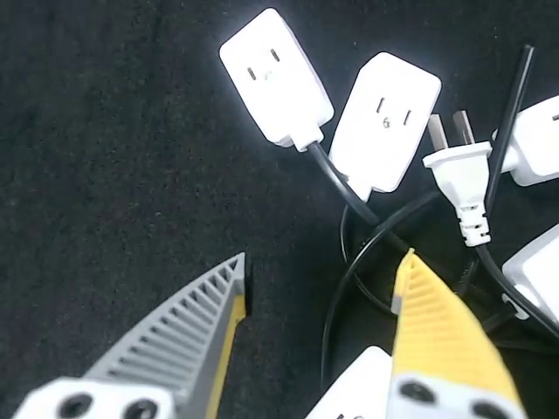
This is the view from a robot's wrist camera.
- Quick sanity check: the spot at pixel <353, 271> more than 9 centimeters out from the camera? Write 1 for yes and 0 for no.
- 1
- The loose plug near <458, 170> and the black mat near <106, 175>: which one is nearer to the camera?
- It's the loose plug.
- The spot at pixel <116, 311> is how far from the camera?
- I'd say 16.2 centimeters.
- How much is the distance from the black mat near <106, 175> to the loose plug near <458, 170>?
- It comes to 14.3 centimeters.
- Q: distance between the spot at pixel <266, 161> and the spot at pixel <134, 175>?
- That's roughly 5.7 centimeters.
